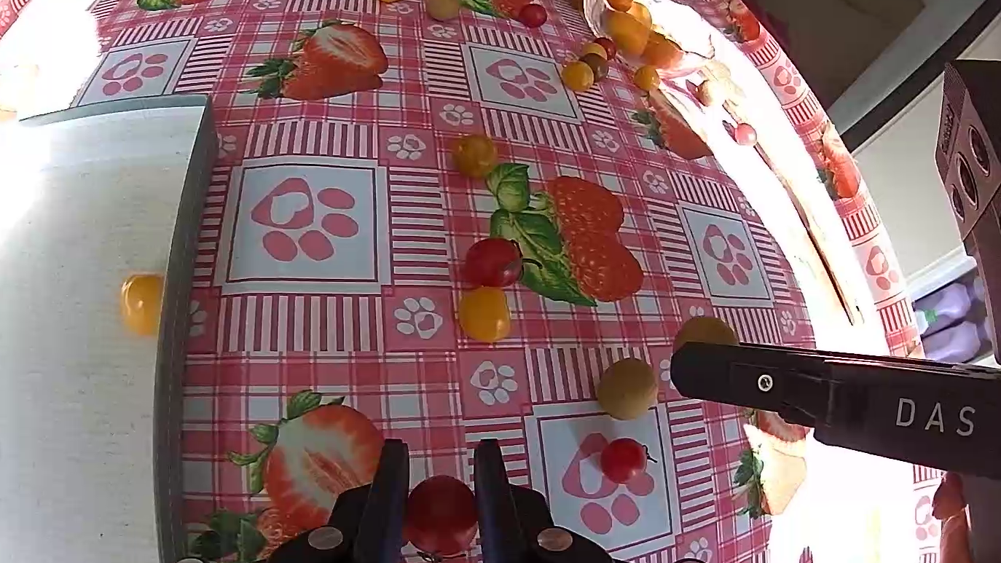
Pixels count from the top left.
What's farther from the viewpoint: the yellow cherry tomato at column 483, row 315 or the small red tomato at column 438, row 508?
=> the yellow cherry tomato
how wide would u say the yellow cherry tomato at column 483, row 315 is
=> 0.8 inches
